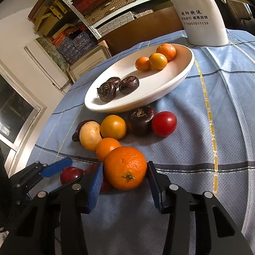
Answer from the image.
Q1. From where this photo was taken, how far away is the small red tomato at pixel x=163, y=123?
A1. roughly 13.0 cm

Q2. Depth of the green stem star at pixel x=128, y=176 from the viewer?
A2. roughly 10.1 cm

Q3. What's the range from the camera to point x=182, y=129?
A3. roughly 13.7 cm

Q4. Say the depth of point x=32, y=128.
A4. roughly 102.0 cm

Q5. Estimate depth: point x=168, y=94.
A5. roughly 18.4 cm

